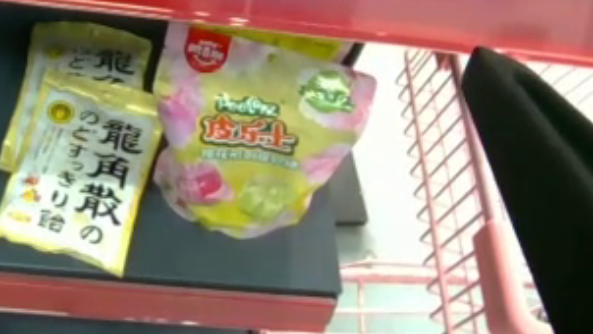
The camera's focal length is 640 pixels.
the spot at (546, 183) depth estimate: 111 mm
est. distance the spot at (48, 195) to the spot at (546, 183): 529 mm
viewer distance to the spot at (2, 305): 572 mm
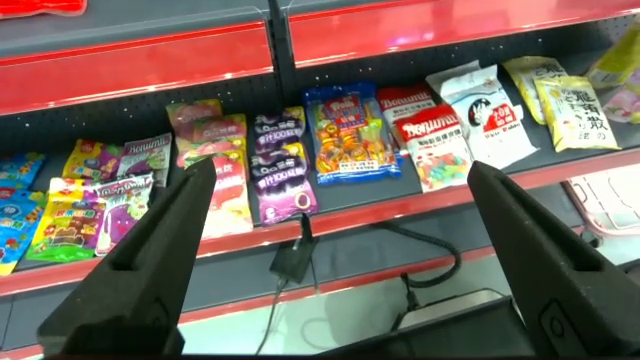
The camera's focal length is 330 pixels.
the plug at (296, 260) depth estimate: 939 mm
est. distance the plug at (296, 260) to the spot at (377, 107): 489 mm
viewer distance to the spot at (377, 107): 696 mm
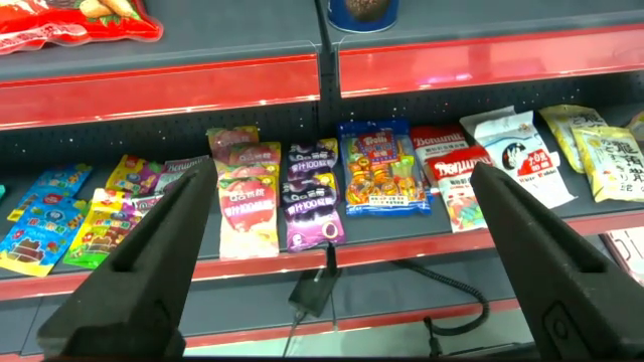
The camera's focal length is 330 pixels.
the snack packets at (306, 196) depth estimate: 666 mm
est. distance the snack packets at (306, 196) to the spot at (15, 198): 635 mm
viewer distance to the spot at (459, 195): 646 mm
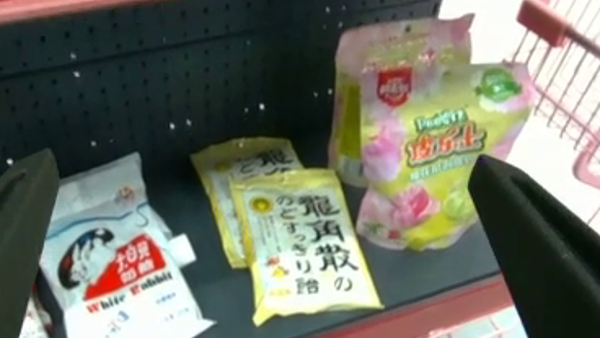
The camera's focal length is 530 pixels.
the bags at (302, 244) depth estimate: 577 mm
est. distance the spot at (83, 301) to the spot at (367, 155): 314 mm
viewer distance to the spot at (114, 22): 549 mm
